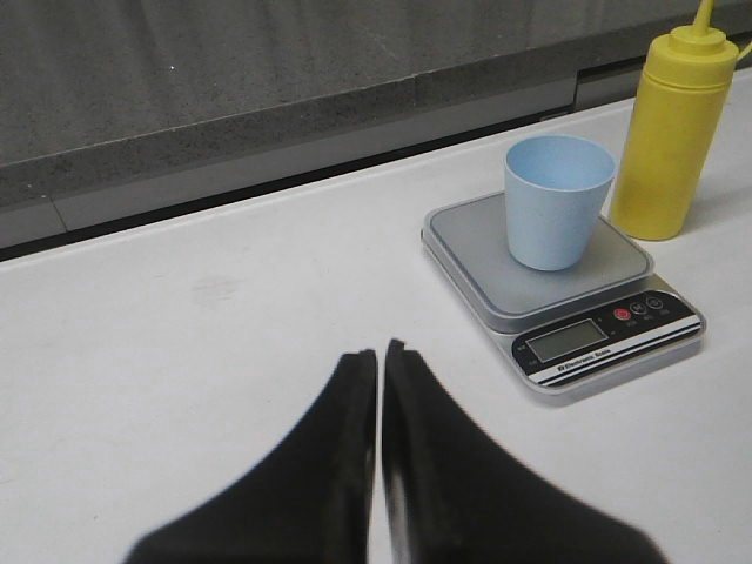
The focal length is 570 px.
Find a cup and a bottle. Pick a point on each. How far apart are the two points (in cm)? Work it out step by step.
Cup: pixel (557, 175), depth ≈ 44.7 cm
Bottle: pixel (687, 71), depth ≈ 41.4 cm
Difference in the image plane ≈ 10.7 cm
Depth difference = 44.7 - 41.4 = 3.3 cm
Straight-line distance = √(difference in the image plane² + depth difference²) = √(10.7² + 3.3²) = 11.2 cm
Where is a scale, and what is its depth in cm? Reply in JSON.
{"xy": [581, 329], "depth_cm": 42.1}
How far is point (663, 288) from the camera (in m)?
0.446
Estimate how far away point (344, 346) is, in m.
0.450
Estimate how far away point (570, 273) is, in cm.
44.3
